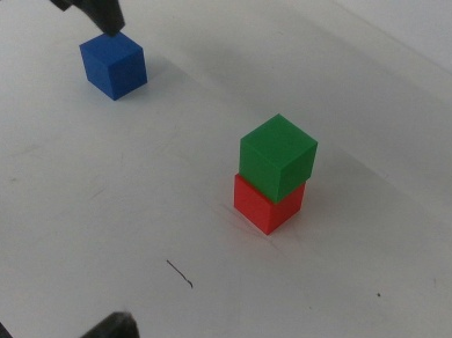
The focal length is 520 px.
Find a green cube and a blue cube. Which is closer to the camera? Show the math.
Green cube: at (277, 146), depth ≈ 45.6 cm
Blue cube: at (113, 53), depth ≈ 58.0 cm
Depths: 45.6 < 58.0
Closer: green cube
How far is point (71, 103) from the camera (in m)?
0.605
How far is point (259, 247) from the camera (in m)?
0.511
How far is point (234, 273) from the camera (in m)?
0.490
